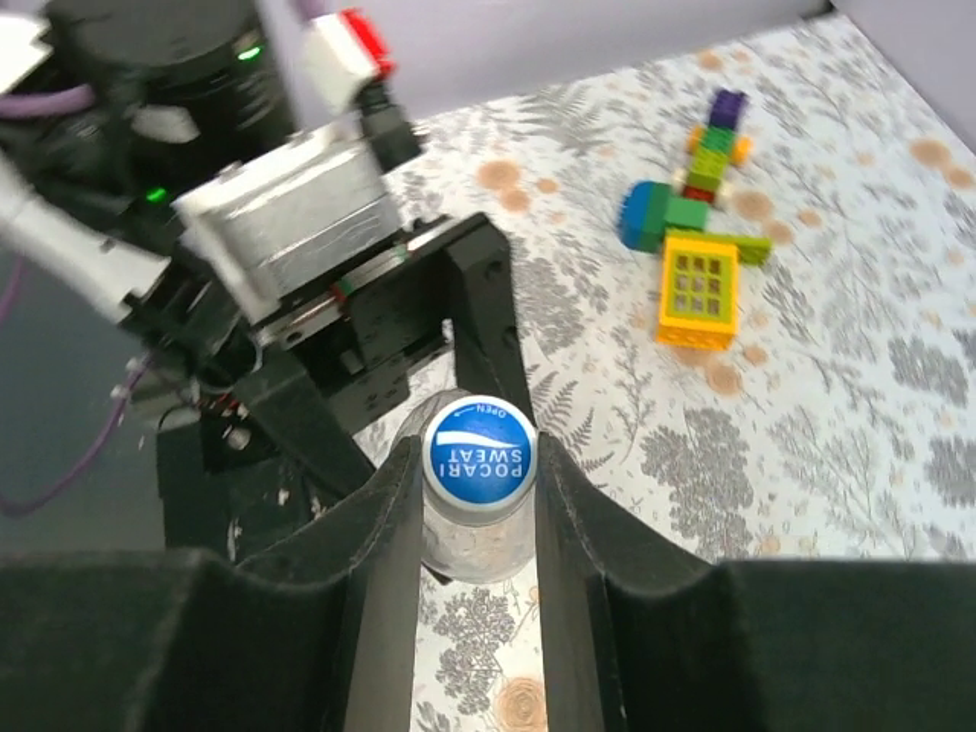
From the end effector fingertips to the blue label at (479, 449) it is 1.0 centimeters.
